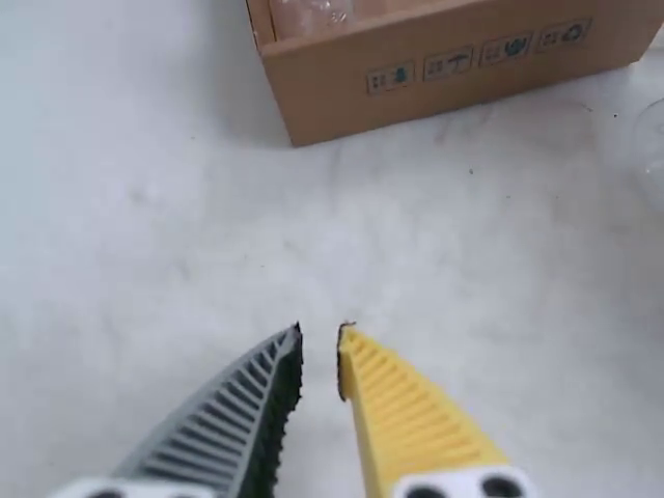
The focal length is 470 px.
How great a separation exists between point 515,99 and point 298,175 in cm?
10.0

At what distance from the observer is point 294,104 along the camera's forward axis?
0.600ft

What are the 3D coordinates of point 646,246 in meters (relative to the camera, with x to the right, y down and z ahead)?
(0.114, -0.001, 0.171)

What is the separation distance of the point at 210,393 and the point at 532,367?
0.364ft

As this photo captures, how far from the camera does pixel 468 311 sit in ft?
0.550

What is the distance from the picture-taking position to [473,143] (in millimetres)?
196

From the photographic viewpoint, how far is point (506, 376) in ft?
0.517

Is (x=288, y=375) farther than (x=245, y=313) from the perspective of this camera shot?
No

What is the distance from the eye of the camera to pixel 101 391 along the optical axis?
6.68 inches

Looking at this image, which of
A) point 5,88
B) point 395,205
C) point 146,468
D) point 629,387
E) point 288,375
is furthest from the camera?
point 5,88

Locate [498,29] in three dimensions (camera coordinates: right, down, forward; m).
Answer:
(0.061, -0.082, 0.175)

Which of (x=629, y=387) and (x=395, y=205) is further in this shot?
(x=395, y=205)

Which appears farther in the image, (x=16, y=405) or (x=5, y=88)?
(x=5, y=88)

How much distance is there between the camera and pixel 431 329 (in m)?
0.166

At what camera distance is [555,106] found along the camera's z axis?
0.200 metres

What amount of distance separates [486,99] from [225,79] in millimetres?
121

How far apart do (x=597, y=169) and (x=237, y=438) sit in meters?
0.170

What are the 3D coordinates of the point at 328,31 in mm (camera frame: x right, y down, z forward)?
(-2, -75, 161)

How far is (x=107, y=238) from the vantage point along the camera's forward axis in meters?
0.197

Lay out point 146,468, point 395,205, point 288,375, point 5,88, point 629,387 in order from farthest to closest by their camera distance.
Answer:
point 5,88, point 395,205, point 629,387, point 288,375, point 146,468

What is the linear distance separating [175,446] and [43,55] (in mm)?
250

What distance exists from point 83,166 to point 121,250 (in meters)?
0.051

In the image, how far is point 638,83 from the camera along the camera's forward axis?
199mm
